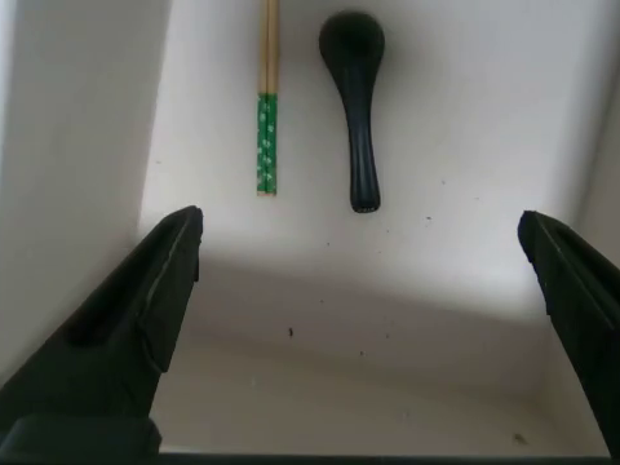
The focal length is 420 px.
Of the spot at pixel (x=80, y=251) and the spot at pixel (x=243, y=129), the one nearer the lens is the spot at pixel (x=80, y=251).
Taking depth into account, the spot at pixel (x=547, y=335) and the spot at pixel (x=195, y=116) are 31 cm apart.
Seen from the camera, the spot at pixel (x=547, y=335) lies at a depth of 31 cm.
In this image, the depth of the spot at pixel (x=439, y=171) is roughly 30 cm.
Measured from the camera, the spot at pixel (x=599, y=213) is 27 cm away.
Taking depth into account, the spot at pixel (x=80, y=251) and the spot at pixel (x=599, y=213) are 34 cm apart.
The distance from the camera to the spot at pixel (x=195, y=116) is 32 cm.
